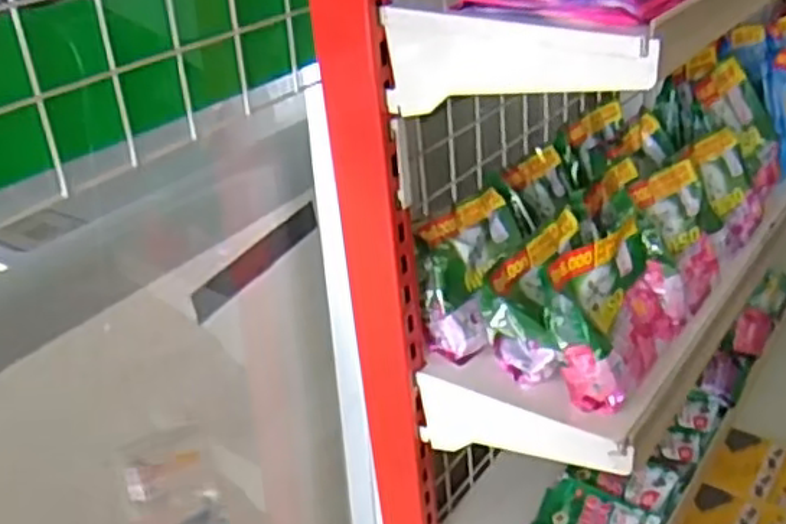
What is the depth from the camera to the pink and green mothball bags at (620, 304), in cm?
77.6
